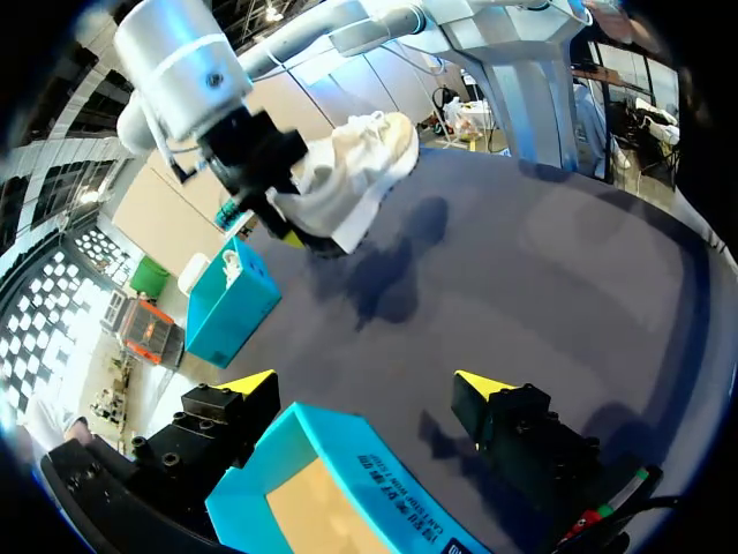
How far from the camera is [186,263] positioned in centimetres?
222.3

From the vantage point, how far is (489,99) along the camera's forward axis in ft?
2.11

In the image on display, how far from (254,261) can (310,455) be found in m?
0.59

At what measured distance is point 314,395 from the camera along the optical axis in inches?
16.13

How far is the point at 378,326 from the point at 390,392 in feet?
0.41

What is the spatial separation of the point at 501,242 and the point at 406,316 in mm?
212

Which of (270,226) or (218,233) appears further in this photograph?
(218,233)

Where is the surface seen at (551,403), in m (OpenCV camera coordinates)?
(0.230, 0.150, 0.210)

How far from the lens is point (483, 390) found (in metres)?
0.08

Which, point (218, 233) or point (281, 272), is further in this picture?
point (218, 233)

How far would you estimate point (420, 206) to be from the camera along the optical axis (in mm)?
543

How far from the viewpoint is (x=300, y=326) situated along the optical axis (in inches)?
21.11

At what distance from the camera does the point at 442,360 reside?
1.078 feet

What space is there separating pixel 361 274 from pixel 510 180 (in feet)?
1.30

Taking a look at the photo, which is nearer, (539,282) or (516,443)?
(516,443)

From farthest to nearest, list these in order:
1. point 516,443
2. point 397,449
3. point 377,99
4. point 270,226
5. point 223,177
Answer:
1. point 377,99
2. point 397,449
3. point 270,226
4. point 223,177
5. point 516,443

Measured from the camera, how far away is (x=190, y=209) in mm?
1985

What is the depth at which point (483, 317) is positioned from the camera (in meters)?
0.33

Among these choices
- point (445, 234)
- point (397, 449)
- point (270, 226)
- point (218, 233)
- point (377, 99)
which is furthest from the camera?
point (218, 233)

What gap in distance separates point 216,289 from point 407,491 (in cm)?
93.1

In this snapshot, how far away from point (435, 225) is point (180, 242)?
2.73 m

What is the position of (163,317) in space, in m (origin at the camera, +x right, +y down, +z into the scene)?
(-3.143, 0.540, 2.768)

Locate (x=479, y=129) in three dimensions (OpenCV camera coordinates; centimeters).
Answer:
(112.0, -152.5, 189.1)
